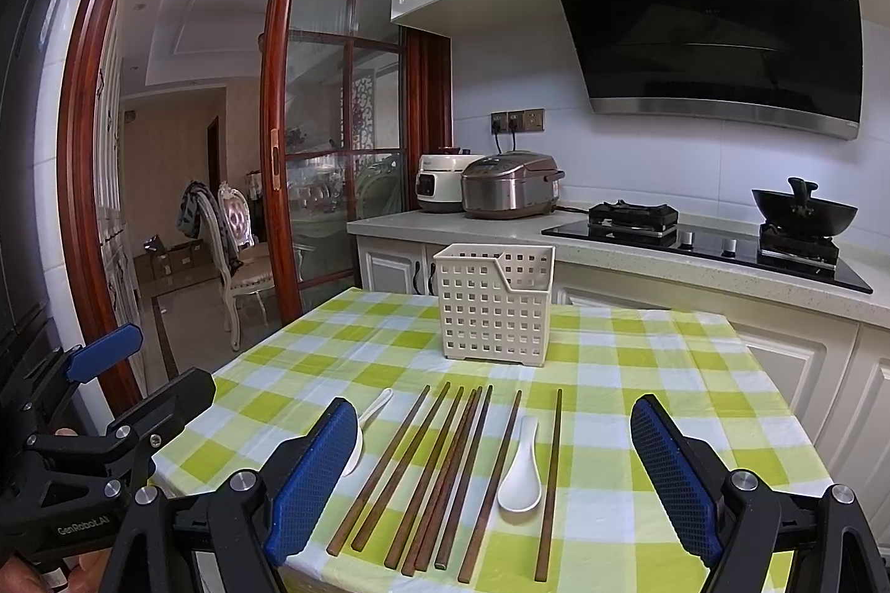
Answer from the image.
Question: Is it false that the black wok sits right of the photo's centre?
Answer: no

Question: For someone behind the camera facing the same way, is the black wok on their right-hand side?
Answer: yes

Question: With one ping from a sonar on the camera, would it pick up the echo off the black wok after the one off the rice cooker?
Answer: no

